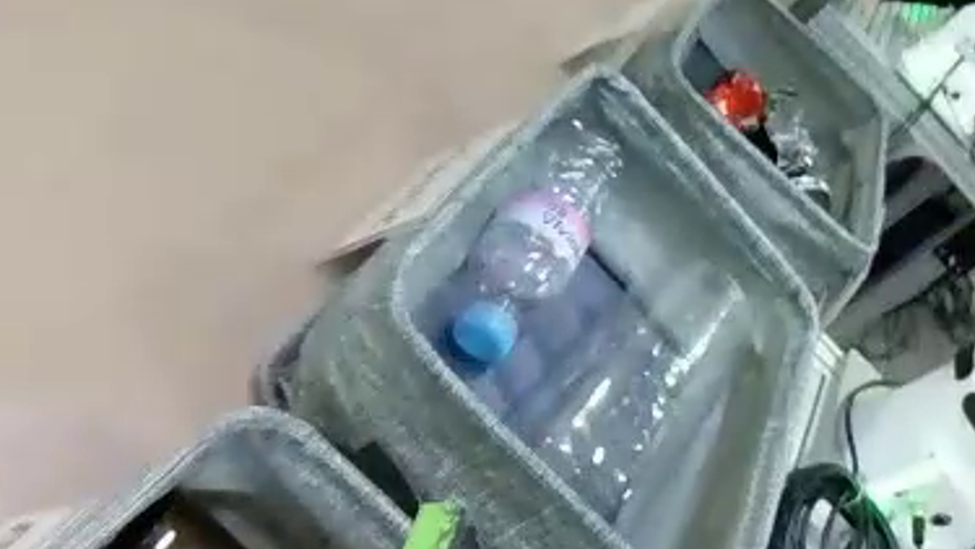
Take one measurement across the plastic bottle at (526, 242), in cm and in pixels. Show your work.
Real size ≈ 6.1 cm
Edges: (491, 217), (572, 274)
Size in pixels = sqrt((572 - 491)^2 + (274 - 217)^2) = 99 px
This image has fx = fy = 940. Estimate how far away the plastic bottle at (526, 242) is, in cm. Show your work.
Distance = focal length * real size / size in pixels = 940 * 6.1 / 99 = 57.9 cm
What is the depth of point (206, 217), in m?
0.448
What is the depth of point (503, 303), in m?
0.532
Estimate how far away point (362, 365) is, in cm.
37.3
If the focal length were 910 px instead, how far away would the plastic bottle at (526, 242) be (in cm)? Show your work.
Distance = focal length * real size / size in pixels = 910 * 6.1 / 99 = 56.1 cm
